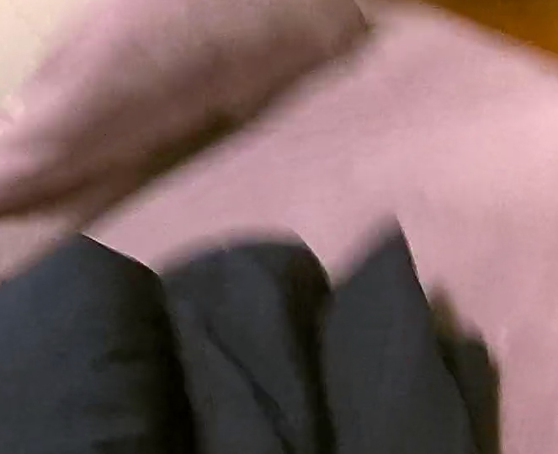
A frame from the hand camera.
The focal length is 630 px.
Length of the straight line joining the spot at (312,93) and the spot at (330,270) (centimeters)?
29.2 centimeters
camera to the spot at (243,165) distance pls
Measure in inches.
23.3 inches
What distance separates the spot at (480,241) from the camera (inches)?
13.3 inches
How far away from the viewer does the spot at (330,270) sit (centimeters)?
39.2 centimeters
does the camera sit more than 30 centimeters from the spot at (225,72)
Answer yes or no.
yes
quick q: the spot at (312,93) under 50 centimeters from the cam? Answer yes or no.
no
